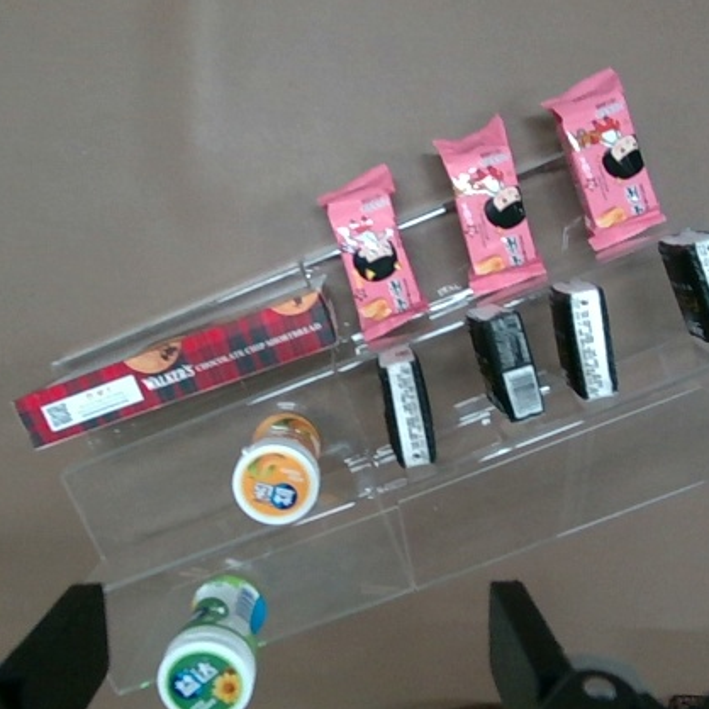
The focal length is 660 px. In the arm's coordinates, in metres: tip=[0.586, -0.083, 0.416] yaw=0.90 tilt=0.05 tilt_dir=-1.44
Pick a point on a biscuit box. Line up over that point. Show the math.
Biscuit box: at (177, 372)
Going straight down, the gripper lands at: (352, 348)
Gap right in the image: about -0.122 m
Gap up in the image: about 0.000 m
Image right, in the arm's axes = (cos(yaw), sin(yaw)) = (cos(0.90), sin(0.90)) = (0.622, 0.783)
Image up, in the arm's axes = (-sin(yaw), cos(yaw)) = (-0.783, 0.622)
Move = gap right * image right + gap up * image up = -0.122 * (0.622, 0.783) + 0.000 * (-0.783, 0.622) = (-0.076, -0.096) m
Goal = tip + move = (0.586, -0.083) + (-0.076, -0.096) = (0.510, -0.179) m
Distance to move = sqrt((-0.076)^2 + (-0.096)^2) = 0.122 m
Lined up to begin with (within 0.02 m)? 0.122 >= 0.02, so no
